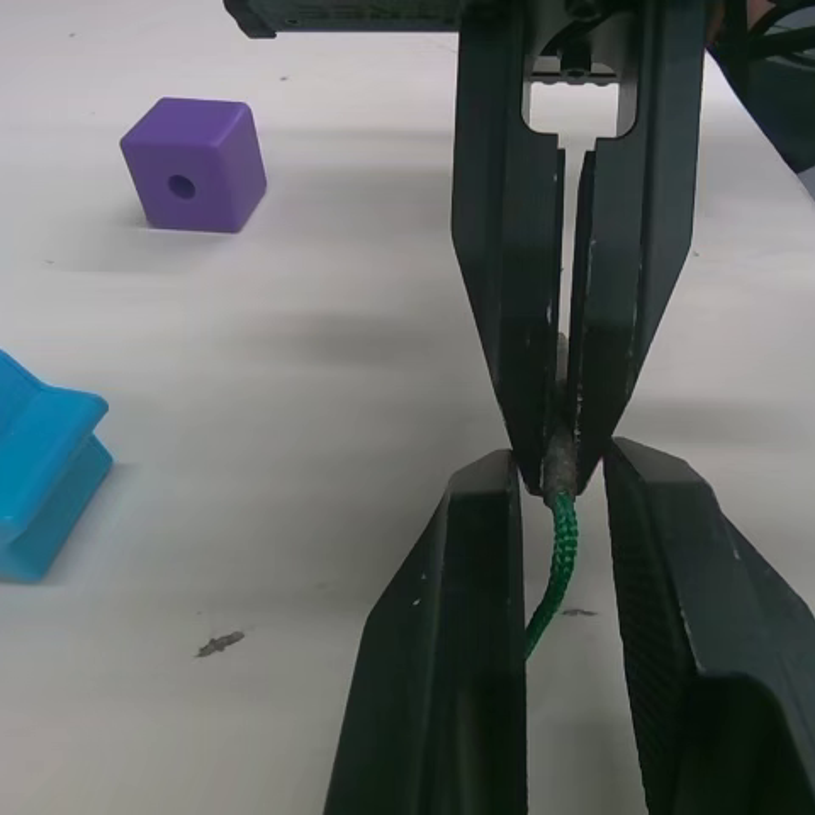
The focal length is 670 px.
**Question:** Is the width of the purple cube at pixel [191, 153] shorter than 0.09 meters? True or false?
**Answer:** True

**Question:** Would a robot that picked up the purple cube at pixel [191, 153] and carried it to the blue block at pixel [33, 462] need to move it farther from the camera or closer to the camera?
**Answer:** closer

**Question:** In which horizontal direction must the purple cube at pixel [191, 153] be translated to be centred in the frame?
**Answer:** right

